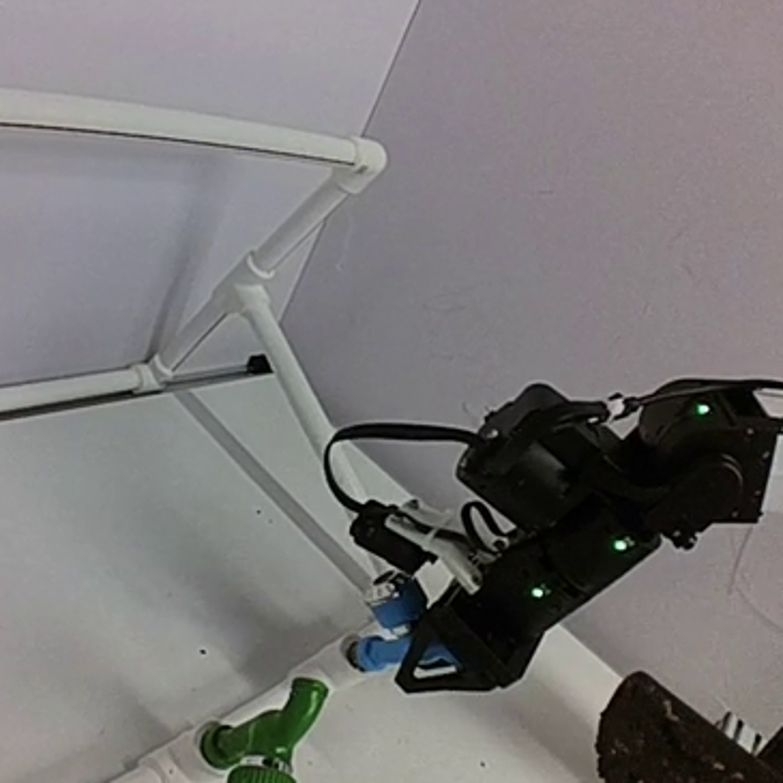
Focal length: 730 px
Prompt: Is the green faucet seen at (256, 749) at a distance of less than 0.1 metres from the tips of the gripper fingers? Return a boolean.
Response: false

